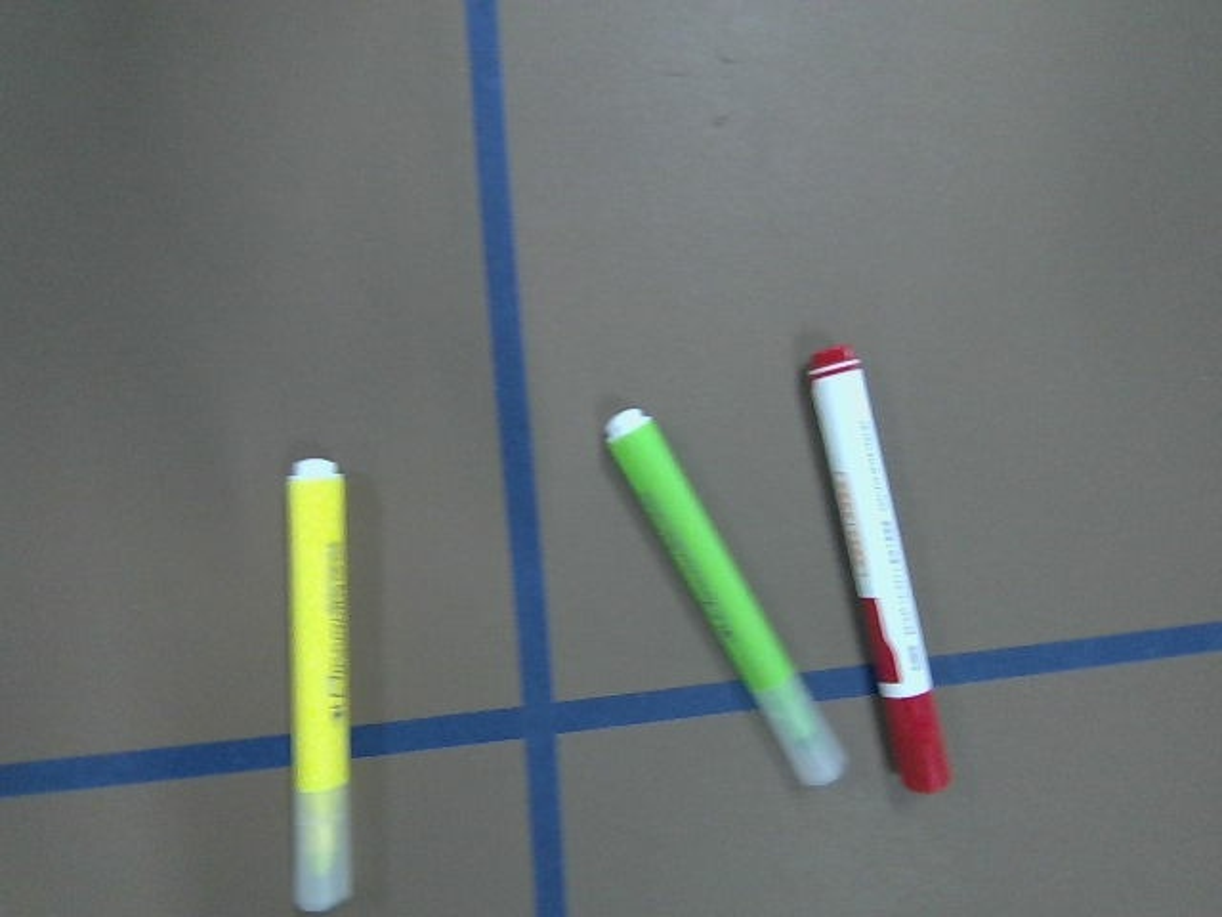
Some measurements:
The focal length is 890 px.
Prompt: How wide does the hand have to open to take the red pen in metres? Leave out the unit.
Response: 0.016

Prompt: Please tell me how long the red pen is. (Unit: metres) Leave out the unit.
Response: 0.144

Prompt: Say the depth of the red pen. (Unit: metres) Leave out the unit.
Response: 0.278

